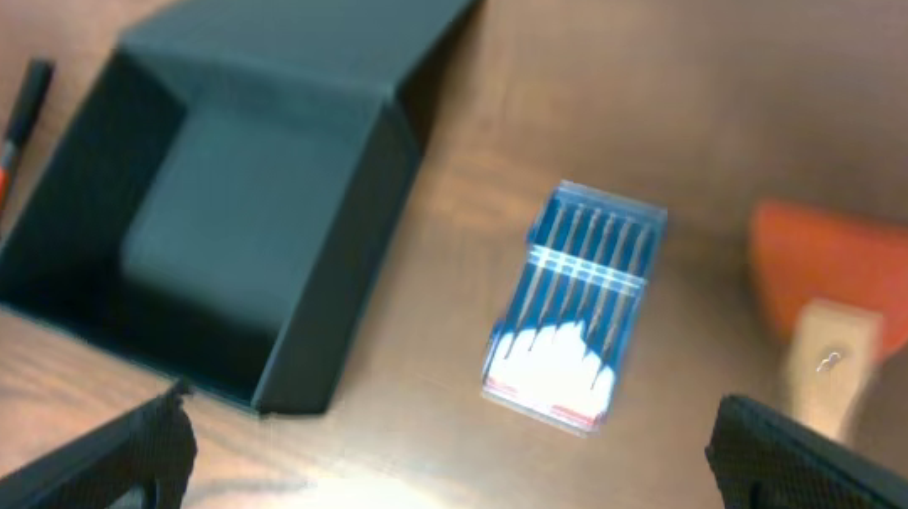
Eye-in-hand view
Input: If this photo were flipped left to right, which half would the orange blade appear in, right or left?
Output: left
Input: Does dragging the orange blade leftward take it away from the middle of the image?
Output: no
